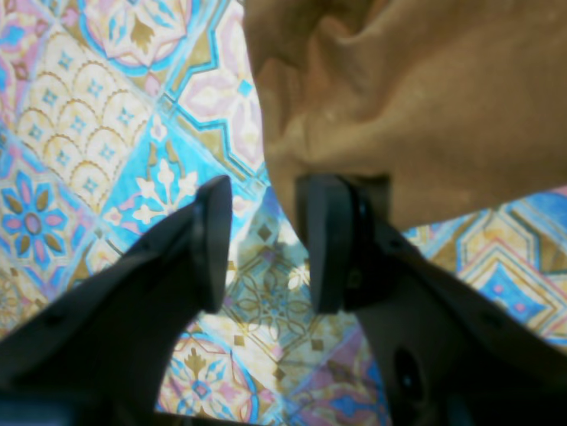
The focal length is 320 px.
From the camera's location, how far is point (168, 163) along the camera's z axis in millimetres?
208

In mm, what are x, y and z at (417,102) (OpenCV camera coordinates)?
(58, -48, 139)

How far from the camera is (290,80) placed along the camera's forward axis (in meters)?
0.146

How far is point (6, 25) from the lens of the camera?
0.227 metres

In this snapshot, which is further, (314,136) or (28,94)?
(28,94)

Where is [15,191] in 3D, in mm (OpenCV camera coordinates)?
(-214, -17, 252)

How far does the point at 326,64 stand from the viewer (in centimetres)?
14.2

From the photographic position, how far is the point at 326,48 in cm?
14.1

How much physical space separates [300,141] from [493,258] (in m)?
0.116

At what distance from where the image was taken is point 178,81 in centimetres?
19.6

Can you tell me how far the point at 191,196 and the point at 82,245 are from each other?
0.342 feet

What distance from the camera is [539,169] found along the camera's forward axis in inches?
5.53

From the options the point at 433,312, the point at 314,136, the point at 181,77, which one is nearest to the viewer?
the point at 433,312

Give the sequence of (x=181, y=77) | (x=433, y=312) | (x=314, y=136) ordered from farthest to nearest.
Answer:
1. (x=181, y=77)
2. (x=314, y=136)
3. (x=433, y=312)

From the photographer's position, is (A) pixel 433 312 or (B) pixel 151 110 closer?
(A) pixel 433 312

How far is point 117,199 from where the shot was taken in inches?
8.81

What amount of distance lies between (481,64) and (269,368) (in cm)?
20.5

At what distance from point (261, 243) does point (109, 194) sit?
11.7cm

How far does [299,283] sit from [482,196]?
0.107m

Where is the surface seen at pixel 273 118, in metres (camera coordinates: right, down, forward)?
(-0.005, -0.044, 0.149)

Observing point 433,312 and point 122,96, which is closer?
point 433,312

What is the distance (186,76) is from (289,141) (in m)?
0.091

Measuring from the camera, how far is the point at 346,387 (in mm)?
199
